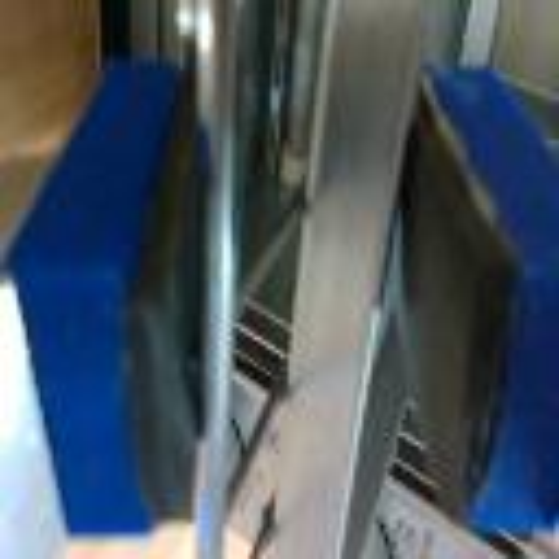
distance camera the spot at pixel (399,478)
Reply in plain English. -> The image puts the spot at pixel (399,478) at a depth of 20.6 cm.
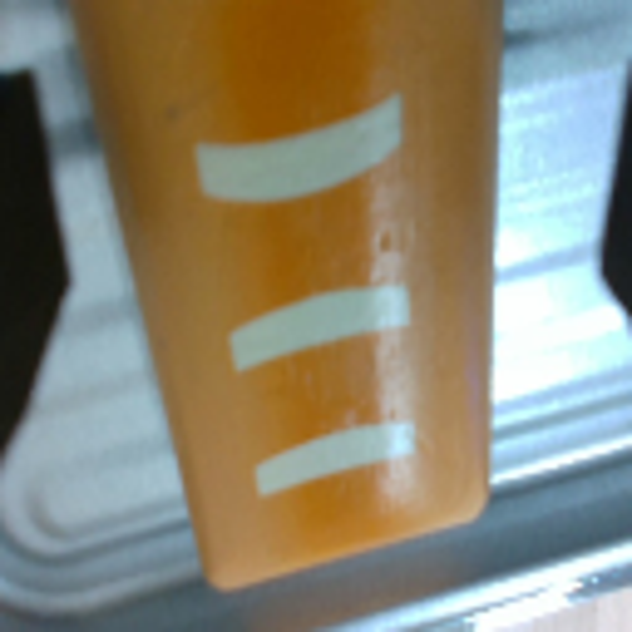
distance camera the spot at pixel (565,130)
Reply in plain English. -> The image puts the spot at pixel (565,130) at a depth of 9.7 cm.
